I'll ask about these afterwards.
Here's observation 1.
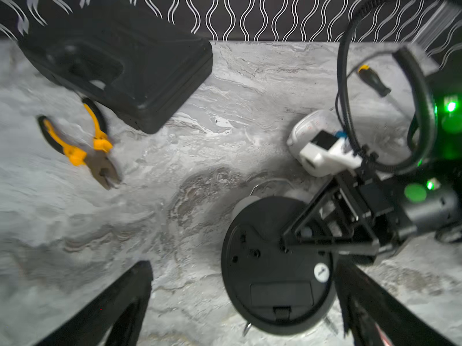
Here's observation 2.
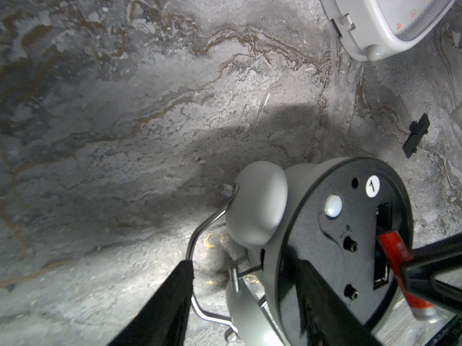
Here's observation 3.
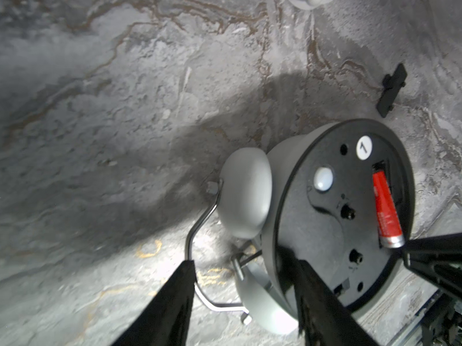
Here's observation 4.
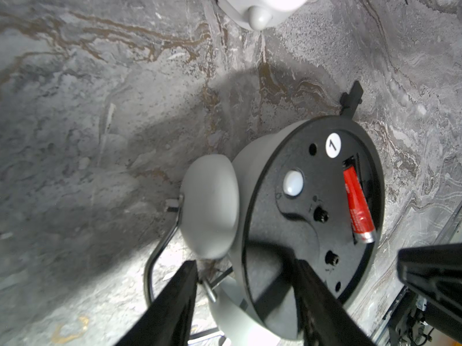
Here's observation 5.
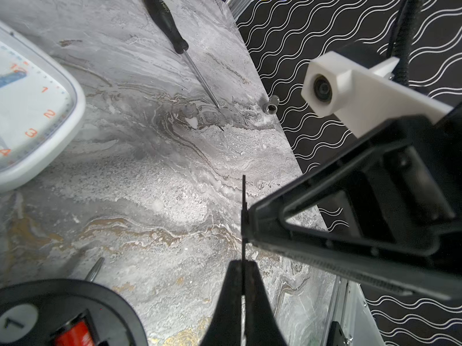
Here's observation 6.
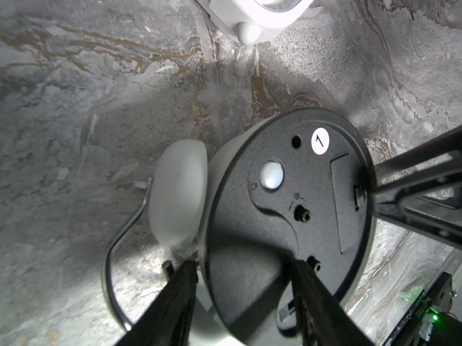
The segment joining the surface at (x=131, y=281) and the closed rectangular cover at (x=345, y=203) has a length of 0.130 m.
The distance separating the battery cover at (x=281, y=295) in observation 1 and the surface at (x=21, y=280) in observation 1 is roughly 0.274 m.
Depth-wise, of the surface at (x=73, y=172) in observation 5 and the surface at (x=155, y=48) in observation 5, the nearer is the surface at (x=73, y=172) in observation 5.
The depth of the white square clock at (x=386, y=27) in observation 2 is 0.123 m.
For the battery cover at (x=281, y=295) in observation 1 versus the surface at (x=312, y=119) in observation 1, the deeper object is the surface at (x=312, y=119) in observation 1.
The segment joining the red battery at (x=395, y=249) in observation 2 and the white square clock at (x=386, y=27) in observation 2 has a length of 0.142 m.
